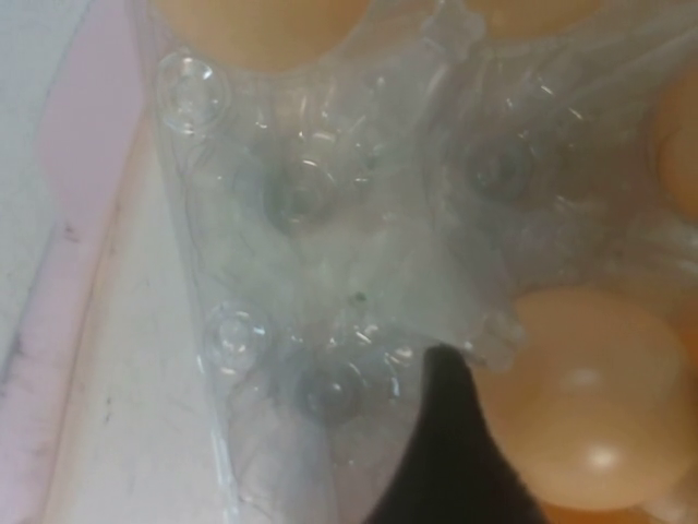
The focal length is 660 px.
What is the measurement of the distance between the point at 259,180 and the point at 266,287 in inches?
1.01

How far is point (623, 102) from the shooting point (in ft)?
0.470

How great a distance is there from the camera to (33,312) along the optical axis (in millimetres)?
161

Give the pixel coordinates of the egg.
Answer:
(594, 399)

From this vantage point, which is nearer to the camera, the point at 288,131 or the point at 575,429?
the point at 575,429

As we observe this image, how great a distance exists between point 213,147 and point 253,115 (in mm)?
12

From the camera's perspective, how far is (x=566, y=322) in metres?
0.127

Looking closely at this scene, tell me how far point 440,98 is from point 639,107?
0.139 ft

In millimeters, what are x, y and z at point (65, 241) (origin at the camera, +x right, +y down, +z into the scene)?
(-66, -7, 159)

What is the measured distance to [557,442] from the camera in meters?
0.120

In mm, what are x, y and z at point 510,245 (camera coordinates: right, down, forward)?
(39, -6, 149)

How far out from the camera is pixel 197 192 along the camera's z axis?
0.516ft

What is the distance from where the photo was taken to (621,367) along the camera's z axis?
0.393ft

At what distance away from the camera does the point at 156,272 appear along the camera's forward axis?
6.31 inches

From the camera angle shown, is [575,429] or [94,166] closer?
[575,429]

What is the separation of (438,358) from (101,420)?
0.095m

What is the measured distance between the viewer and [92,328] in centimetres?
16.1
